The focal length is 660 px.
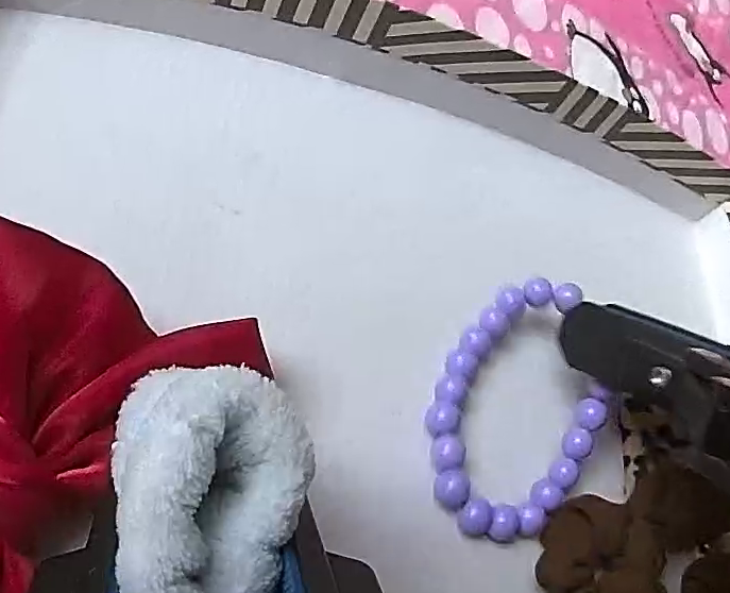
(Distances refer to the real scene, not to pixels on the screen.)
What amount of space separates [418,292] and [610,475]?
0.275ft

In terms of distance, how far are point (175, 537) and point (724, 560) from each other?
169mm

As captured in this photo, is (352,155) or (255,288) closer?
(255,288)

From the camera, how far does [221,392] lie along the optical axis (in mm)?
93

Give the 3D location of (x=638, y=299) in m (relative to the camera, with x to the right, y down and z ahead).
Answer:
(0.105, -0.001, 0.236)

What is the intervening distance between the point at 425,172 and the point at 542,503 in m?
0.11

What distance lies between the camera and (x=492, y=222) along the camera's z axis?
21.6 cm

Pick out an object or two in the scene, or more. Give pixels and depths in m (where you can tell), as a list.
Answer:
- purple bracelet [485, 423]
- red bow [6, 444]: 0.105 m
- fluffy scrunchie [208, 508]: 0.092 m

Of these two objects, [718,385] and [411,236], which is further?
[411,236]

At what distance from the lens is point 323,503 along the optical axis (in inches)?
5.87

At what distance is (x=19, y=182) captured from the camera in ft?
0.50

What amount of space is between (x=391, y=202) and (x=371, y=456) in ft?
0.26

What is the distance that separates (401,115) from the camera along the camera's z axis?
0.727 feet

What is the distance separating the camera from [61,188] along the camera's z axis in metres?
0.16

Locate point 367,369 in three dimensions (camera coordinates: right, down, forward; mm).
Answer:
(1, 19, 171)

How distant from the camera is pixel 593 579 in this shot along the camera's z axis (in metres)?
0.15

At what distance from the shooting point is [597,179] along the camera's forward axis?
0.26 m

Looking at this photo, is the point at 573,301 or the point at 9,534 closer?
the point at 9,534
